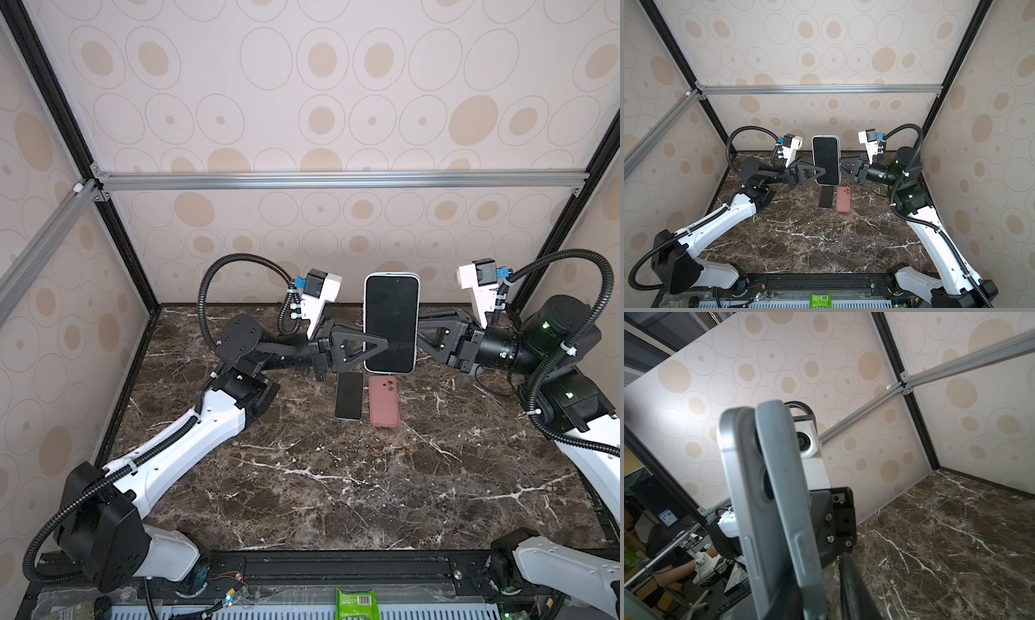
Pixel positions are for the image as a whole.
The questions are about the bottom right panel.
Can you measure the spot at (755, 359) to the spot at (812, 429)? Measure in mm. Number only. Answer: 636
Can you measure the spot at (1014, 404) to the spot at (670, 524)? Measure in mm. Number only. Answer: 1324
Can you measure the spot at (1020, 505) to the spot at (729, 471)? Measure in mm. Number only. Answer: 776
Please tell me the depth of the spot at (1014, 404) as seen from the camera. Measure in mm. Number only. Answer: 485
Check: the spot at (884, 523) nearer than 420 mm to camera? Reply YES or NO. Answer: NO
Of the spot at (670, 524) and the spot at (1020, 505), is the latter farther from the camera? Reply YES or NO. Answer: NO
